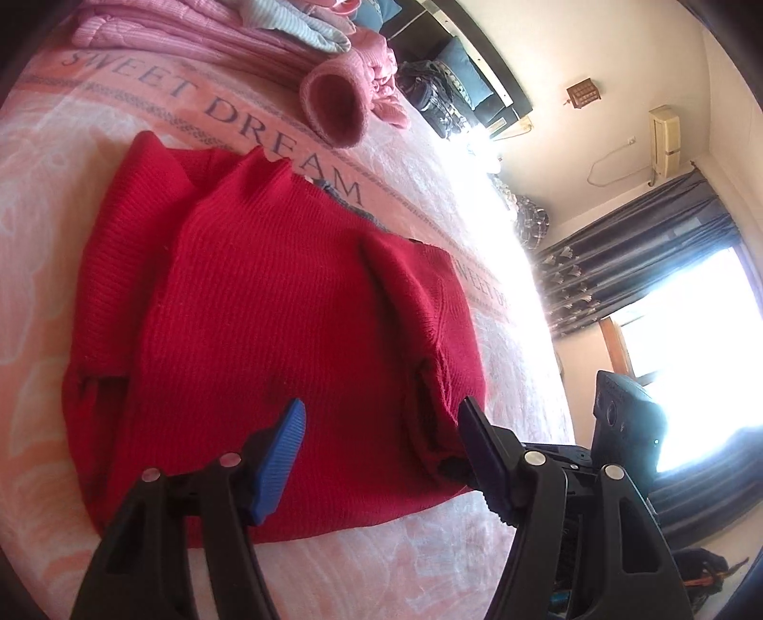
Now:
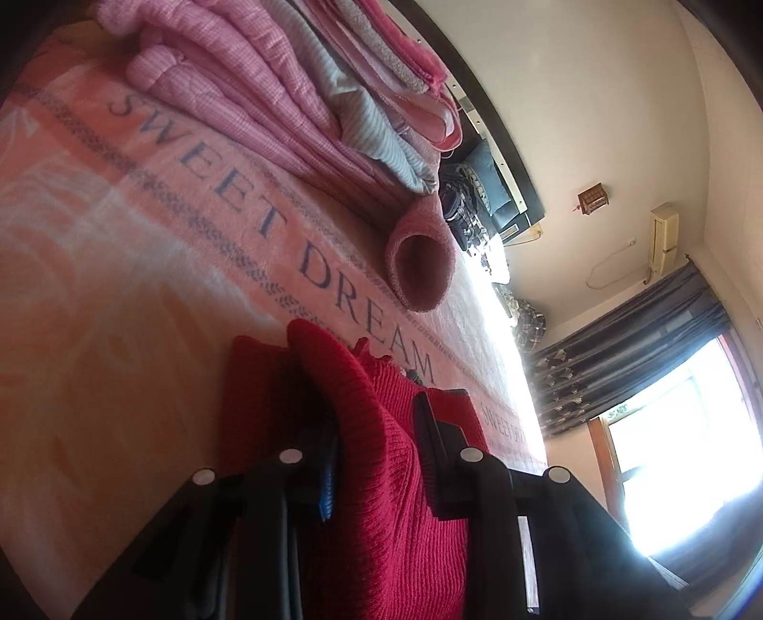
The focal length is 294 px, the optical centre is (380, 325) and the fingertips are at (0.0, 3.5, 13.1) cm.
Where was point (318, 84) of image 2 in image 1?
out of view
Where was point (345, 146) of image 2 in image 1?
[247, 28]
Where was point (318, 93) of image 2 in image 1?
[216, 1]
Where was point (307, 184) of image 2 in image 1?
[227, 68]
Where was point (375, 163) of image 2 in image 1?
[276, 34]
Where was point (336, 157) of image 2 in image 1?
[245, 40]
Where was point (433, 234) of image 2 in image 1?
[340, 72]
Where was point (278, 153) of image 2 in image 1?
[195, 51]
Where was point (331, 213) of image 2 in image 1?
[251, 83]
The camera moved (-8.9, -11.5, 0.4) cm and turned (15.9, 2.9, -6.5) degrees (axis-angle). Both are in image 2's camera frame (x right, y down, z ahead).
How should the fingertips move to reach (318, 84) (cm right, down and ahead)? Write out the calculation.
Match in image 1: out of view, so can't triangulate
Depth ≈ 18.7 cm
Right of the camera ≈ -5.4 cm
Down from the camera ≈ -20.9 cm
Offset = (right, down, depth) - fingertips = (-5.4, -20.9, 18.7) - (0.0, 3.5, 13.1) = (-5.4, -24.4, 5.6) cm
Would closing now pinch that exact spot? no
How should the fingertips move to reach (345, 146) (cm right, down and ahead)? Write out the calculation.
Match in image 1: (247, 28)
Lens distortion: too large to triangulate
Depth ≈ 23.7 cm
Right of the camera ≈ -3.3 cm
Down from the camera ≈ -16.8 cm
Offset = (right, down, depth) - fingertips = (-3.3, -16.8, 23.7) - (0.0, 3.5, 13.1) = (-3.3, -20.3, 10.6) cm
Would closing now pinch that exact spot? no
